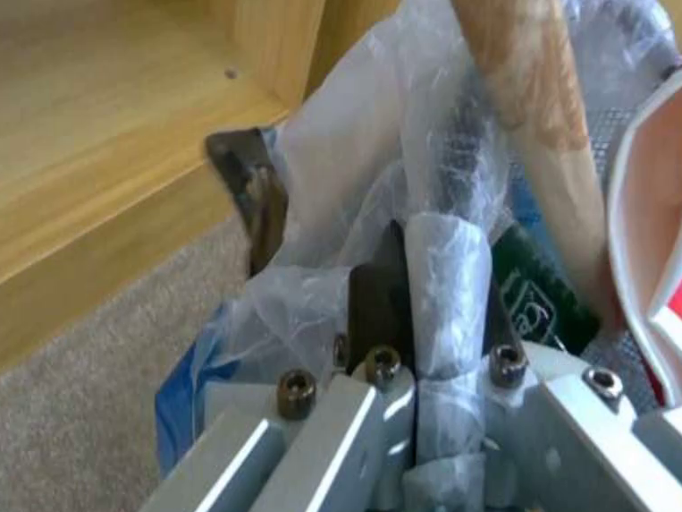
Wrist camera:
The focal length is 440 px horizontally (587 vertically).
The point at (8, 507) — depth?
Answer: 346 mm.
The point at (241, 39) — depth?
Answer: 530 mm.
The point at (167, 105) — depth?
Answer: 456 mm.
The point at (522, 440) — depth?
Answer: 89 mm.
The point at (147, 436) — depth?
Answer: 395 mm.
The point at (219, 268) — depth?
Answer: 494 mm.
